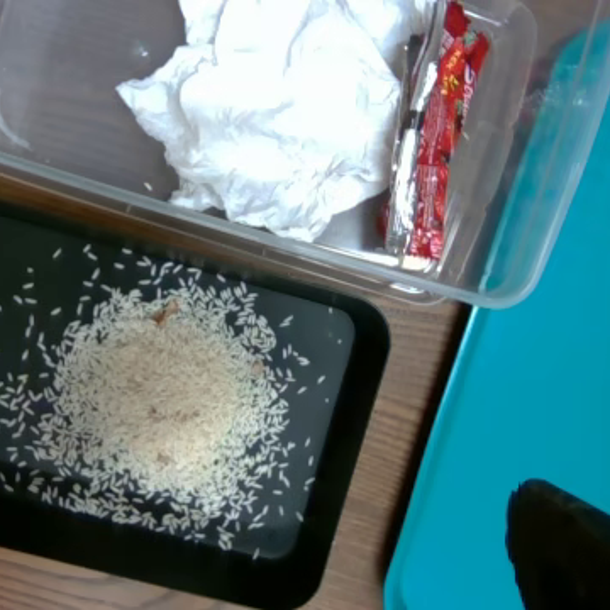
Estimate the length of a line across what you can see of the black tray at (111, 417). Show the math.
True size ≈ 19.5 cm
Edges: (72, 563), (158, 246)
Apparent size = √((158 − 72)² + (563 − 246)²) = 328 px
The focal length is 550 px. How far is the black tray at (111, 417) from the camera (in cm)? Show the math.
Distance = focal length × true size ÷ apparent size = 550 × 19.5 ÷ 328 = 32.7 cm
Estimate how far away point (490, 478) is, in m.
0.349
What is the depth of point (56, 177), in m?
0.233
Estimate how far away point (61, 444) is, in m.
0.338
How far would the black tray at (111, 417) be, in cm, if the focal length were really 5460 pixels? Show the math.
Distance = focal length × true size ÷ apparent size = 5460 × 19.5 ÷ 328 = 324.6 cm
